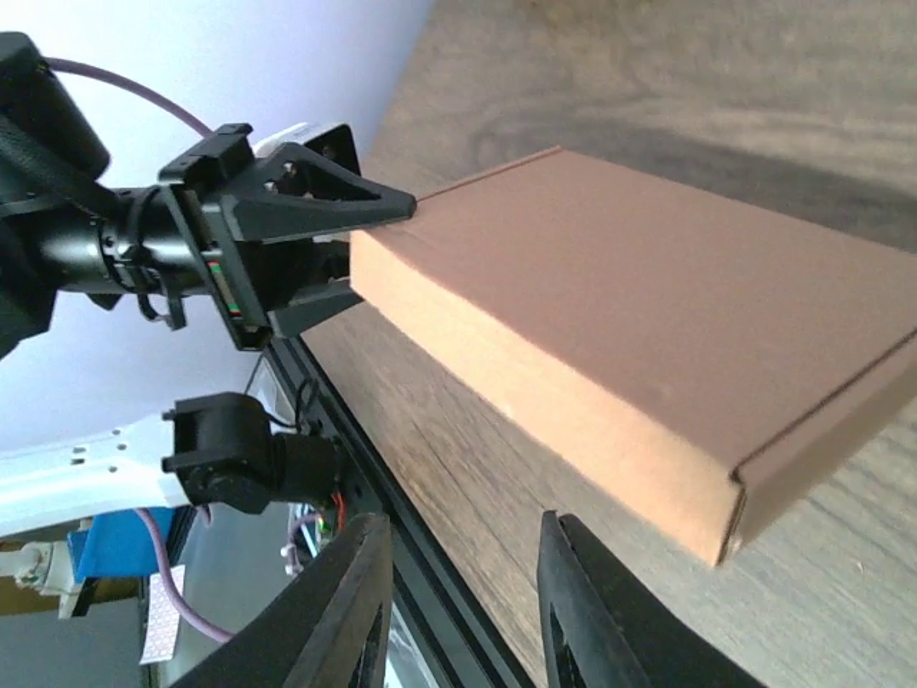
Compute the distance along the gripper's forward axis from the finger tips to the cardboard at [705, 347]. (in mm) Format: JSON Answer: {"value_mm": 75}
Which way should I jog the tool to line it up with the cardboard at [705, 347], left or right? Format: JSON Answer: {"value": "right"}
